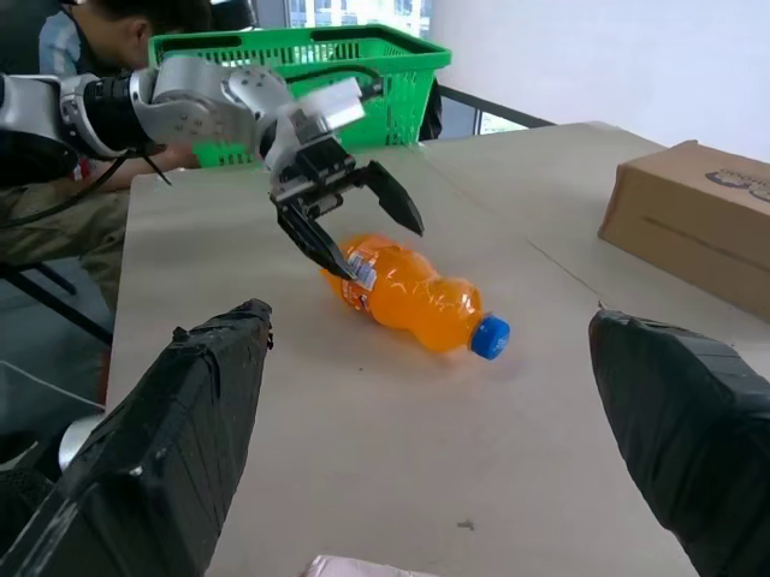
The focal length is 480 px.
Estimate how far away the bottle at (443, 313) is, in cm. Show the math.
Actual span ≈ 12.5 cm
Edges: (347, 259), (503, 347)
Span in pixels = √((503 − 347)² + (347 − 259)²) = 179 px
Depth = focal length × actual span ÷ span in pixels = 480 × 12.5 ÷ 179 = 33.5 cm
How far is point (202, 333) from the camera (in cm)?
8.1
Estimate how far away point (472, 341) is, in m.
0.314
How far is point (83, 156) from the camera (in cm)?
38.8
